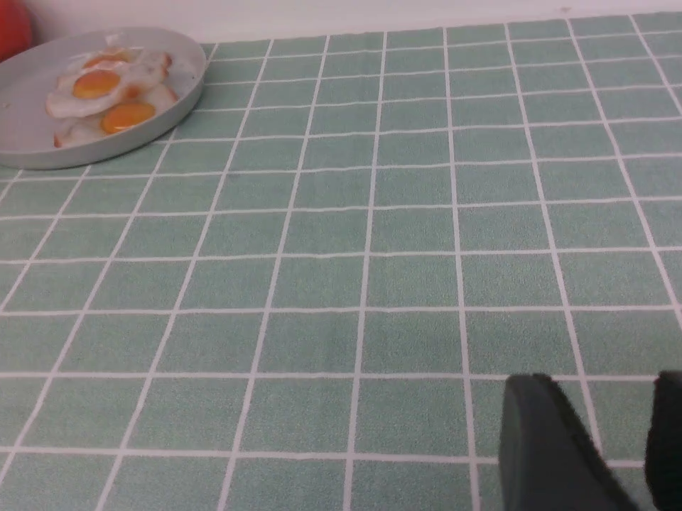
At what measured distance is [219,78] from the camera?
1.721 feet

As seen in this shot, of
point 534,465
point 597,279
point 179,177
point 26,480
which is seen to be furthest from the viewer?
point 179,177

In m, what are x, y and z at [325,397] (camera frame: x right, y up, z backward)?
(-0.007, -0.063, -0.283)

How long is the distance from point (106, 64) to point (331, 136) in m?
0.204

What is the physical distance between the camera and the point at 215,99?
49.8 centimetres

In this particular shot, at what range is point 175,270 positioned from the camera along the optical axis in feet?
1.170

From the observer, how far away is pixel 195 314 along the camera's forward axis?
1.083ft

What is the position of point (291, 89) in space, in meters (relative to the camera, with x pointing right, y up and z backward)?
(-0.038, 0.128, -0.497)

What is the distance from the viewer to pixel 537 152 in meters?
0.402

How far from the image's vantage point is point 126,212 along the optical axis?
1.318 ft

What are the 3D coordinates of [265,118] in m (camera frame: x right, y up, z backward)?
(-0.055, 0.099, -0.470)

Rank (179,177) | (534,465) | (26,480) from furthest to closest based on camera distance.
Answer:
(179,177) → (26,480) → (534,465)

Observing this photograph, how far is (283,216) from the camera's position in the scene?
1.253 feet

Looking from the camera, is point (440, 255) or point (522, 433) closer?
point (522, 433)

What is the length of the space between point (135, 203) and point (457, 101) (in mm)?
231

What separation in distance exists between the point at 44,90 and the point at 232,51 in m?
0.155

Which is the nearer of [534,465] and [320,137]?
[534,465]

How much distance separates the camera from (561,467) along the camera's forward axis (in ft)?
0.273

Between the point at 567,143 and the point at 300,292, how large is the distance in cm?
19.9

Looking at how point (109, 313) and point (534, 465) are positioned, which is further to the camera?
point (109, 313)

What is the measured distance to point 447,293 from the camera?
322mm

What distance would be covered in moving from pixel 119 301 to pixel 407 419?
169 millimetres

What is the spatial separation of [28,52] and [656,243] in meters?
0.497
